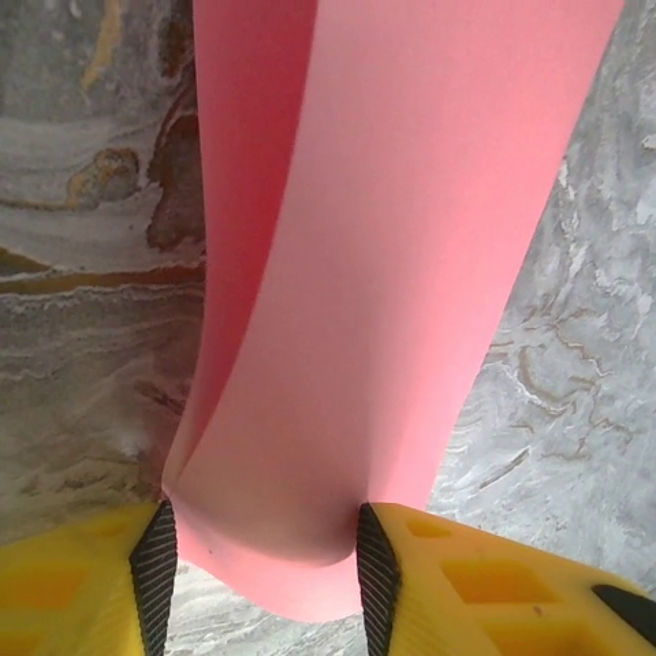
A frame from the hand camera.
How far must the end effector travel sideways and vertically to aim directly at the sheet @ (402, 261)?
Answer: Right by 2.5 cm and up by 4.0 cm.
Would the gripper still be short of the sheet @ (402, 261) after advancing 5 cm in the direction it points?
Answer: Nope.
